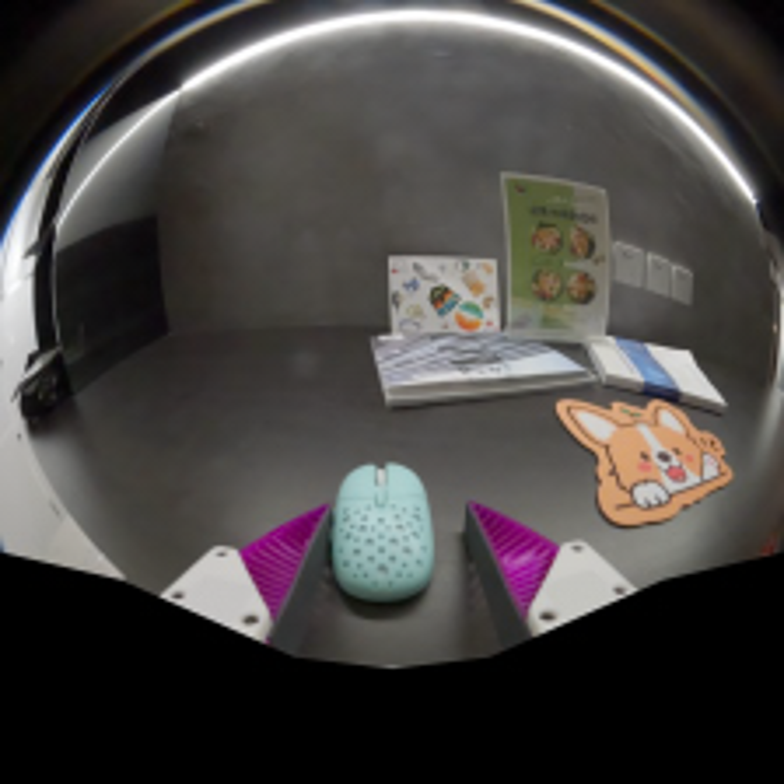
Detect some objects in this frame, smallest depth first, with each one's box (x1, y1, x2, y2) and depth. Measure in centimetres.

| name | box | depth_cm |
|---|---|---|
| mint green computer mouse | [332, 462, 434, 602] | 13.6 |
| magazine | [371, 332, 595, 406] | 41.1 |
| magazine | [500, 175, 612, 343] | 42.6 |
| white wall socket | [612, 242, 644, 287] | 46.6 |
| white illustrated card | [388, 256, 500, 332] | 54.5 |

